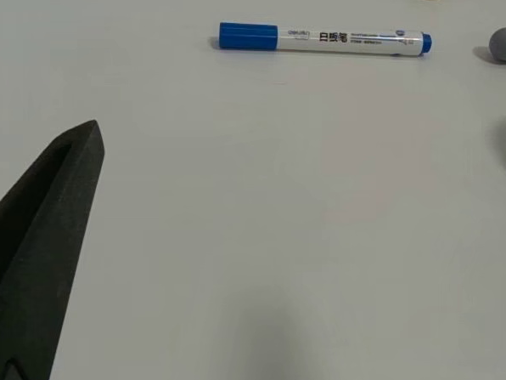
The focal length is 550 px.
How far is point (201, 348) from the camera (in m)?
0.200
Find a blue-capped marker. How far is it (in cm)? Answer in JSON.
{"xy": [246, 36], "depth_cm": 35.6}
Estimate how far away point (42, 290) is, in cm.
8.5
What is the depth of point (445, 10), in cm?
44.5
